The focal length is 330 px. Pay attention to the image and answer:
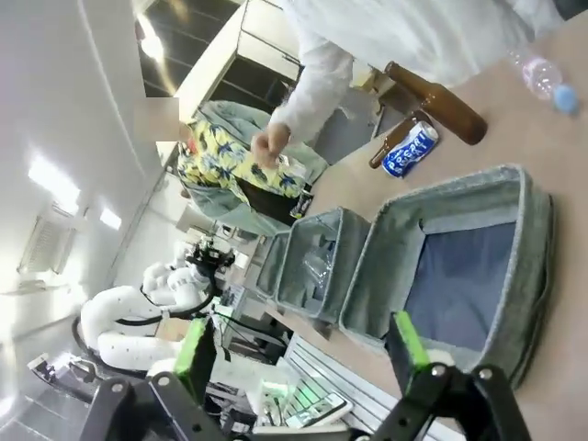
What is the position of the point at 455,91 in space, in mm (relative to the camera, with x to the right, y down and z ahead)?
(336, -284, 593)

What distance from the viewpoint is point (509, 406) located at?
2.80 inches

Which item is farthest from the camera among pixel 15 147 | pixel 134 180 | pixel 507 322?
pixel 134 180

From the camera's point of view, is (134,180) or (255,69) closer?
(134,180)

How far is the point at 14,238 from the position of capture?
2.00 metres

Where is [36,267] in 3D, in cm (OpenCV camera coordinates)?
(-250.8, 38.9, 250.9)

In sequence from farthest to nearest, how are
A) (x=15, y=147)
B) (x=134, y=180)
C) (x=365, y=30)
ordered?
(x=134, y=180) → (x=15, y=147) → (x=365, y=30)

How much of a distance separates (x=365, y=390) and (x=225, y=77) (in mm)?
5817

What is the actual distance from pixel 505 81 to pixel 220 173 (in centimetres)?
120.9

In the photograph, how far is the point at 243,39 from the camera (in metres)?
4.97

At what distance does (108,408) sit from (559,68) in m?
0.57

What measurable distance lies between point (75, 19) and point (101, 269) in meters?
3.99

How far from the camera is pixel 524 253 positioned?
25.2cm

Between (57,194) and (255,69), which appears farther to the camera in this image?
(255,69)

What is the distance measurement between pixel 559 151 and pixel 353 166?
729 mm

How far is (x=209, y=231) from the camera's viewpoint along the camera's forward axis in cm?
599.2

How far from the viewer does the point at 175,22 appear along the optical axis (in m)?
4.73

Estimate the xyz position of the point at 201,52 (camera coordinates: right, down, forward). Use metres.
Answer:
(-1.588, -3.008, 4.994)

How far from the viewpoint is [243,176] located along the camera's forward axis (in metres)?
1.42

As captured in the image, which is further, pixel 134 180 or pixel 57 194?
pixel 134 180

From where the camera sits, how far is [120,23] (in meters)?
2.14

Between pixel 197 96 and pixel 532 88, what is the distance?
5607 mm

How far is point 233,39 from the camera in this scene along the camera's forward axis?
16.698ft
